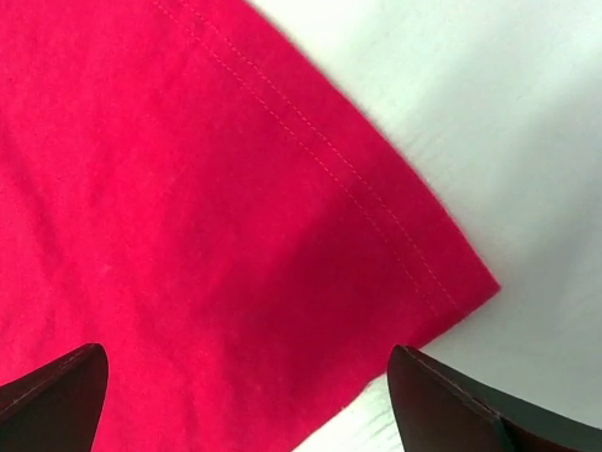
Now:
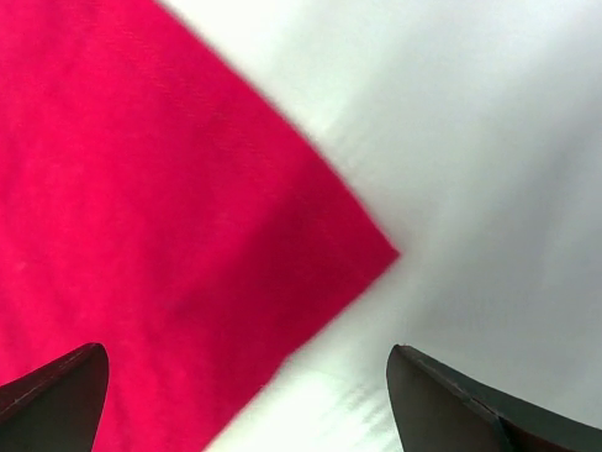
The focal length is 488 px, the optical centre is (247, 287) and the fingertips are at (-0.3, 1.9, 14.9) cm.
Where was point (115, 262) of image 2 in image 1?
[200, 271]
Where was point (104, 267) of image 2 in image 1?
[188, 275]
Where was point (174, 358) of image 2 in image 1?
[251, 371]
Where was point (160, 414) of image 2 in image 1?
[233, 425]
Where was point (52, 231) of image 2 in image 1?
[139, 237]
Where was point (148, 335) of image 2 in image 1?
[226, 345]
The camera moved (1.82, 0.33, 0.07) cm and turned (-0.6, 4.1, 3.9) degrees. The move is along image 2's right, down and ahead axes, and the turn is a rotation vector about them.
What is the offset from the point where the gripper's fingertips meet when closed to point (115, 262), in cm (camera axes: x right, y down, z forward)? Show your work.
Same point in image 1: (200, 271)
Lens distortion: small
Corrected for the turn = (200, 271) rotated by (0.6, -4.1, -3.9) degrees = (163, 270)
Disparity in x = 163 − 115 = 48 px
Pixels from centre = 163 − 247 = -84 px
Depth = (focal length × move right − pixels from centre × move ahead) / disparity = (488 × 1.82 − (-84) × 0.07) / 48 = (888.16 − (-5.88)) / 48 = 894.04 / 48 = 18.6 cm
Right of the camera = (x − centre x) × depth / focal length = (115 − 247) × 18.6 / 488 = -5.0 cm
Down from the camera = (y − centre y) × depth / focal length = (262 − 287) × 18.6 / 488 = -1.0 cm
Offset = (right, down, depth) − fingertips = (-5.0, -1.0, 18.6) − (-0.3, 1.9, 14.9) = (-4.7, -2.9, 3.7) cm
Is that point where the fingertips would close? no
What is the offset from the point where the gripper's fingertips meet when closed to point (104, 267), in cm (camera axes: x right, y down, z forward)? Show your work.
Same point in image 1: (188, 275)
Lens distortion: small
Corrected for the turn = (188, 275) rotated by (0.6, -4.1, -3.9) degrees = (151, 275)
Disparity in x = 151 − 104 = 47 px
Pixels from centre = 151 − 247 = -96 px
Depth = (focal length × move right − pixels from centre × move ahead) / disparity = (488 × 1.82 − (-96) × 0.07) / 47 = (888.16 − (-6.72)) / 47 = 894.88 / 47 = 19.0 cm
Right of the camera = (x − centre x) × depth / focal length = (104 − 247) × 19.0 / 488 = -5.6 cm
Down from the camera = (y − centre y) × depth / focal length = (267 − 287) × 19.0 / 488 = -0.8 cm
Offset = (right, down, depth) − fingertips = (-5.6, -0.8, 19.0) − (-0.3, 1.9, 14.9) = (-5.3, -2.7, 4.1) cm
Is that point where the fingertips would close? no
